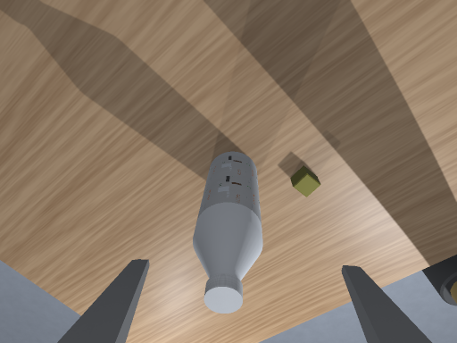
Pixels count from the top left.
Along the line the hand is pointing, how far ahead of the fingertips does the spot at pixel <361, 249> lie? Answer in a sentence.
Depth-wise, along the approach, the spot at pixel <361, 249> lies in front of the fingers by 25.7 centimeters.
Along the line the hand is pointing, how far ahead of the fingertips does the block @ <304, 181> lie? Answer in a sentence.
Depth-wise, along the approach, the block @ <304, 181> lies in front of the fingers by 23.7 centimeters.
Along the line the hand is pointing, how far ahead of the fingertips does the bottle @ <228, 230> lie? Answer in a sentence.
Depth-wise, along the approach, the bottle @ <228, 230> lies in front of the fingers by 10.4 centimeters.
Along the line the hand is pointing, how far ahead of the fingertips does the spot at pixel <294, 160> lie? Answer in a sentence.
Depth-wise, along the approach, the spot at pixel <294, 160> lies in front of the fingers by 26.4 centimeters.
